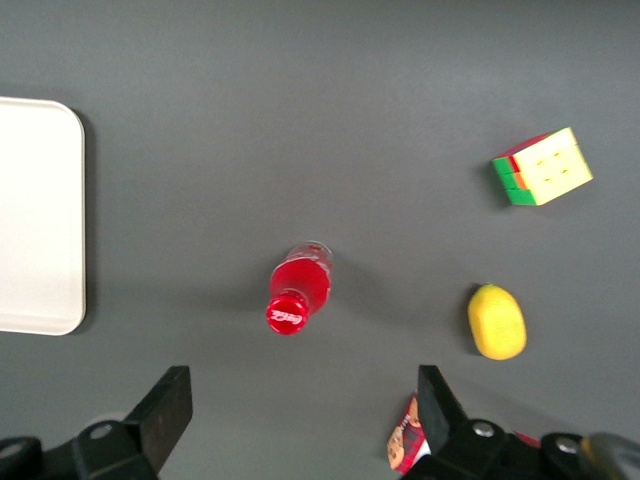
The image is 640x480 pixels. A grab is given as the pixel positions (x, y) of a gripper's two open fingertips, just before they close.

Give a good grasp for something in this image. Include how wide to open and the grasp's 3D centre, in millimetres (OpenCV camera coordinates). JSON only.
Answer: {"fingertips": [[458, 332], [523, 304]], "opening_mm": 78, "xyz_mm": [186, 88, 430]}

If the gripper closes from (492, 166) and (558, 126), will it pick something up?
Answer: Yes

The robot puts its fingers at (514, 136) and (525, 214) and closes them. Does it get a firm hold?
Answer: Yes

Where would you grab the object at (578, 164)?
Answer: [[526, 129], [554, 202]]

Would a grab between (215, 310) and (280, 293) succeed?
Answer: No

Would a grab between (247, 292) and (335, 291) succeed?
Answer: Yes

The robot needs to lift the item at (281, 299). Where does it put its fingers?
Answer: [[259, 291], [323, 315]]

